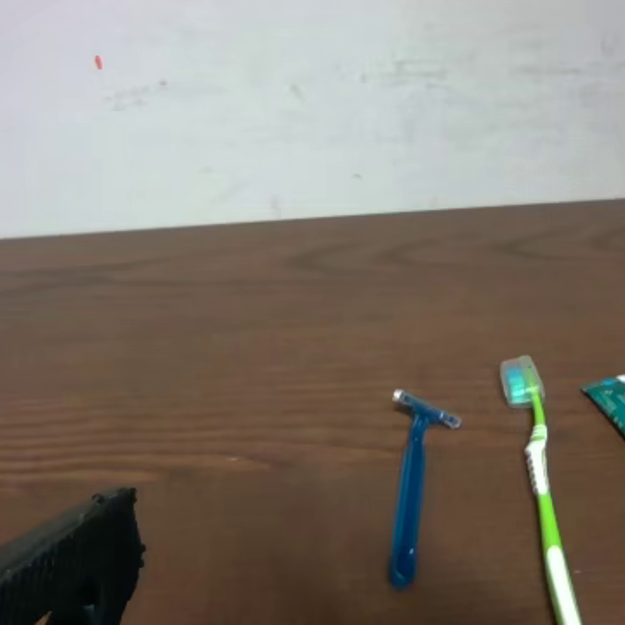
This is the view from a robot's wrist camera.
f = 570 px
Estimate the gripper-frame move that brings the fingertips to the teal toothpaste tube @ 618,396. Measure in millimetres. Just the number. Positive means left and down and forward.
[-137, 126, 219]

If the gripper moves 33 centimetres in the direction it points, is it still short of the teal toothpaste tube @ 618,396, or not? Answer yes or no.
no

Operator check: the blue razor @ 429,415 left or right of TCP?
right

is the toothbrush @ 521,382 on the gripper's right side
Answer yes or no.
yes

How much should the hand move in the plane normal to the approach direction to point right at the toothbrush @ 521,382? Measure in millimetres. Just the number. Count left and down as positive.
[-80, 125]

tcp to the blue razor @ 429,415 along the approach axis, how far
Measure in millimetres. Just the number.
215

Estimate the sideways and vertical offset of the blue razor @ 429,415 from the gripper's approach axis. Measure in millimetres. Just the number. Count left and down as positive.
[-21, 138]

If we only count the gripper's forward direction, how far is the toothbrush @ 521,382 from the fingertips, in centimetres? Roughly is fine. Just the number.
23

